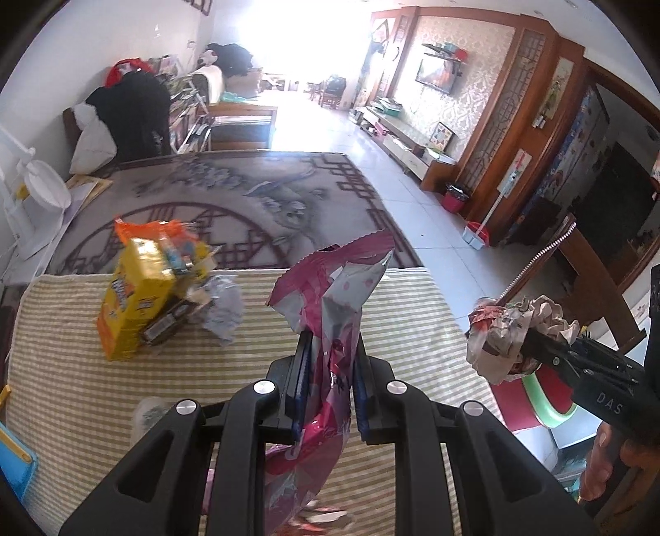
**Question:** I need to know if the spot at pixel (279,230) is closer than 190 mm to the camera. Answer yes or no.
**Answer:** No.

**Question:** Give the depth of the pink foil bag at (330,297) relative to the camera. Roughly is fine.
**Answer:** I'd say 4 in.

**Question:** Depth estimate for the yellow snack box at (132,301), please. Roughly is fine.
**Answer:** I'd say 7 in.

